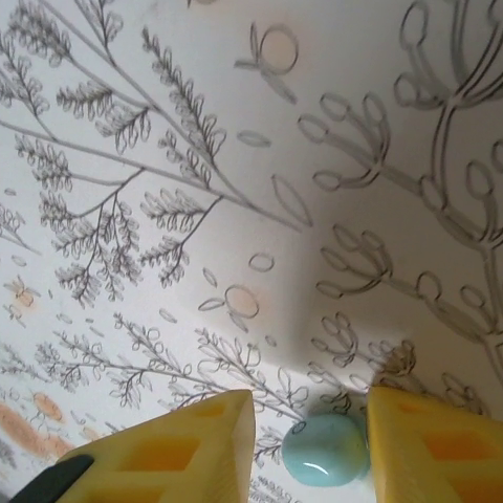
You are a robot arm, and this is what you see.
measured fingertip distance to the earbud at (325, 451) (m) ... 0.011
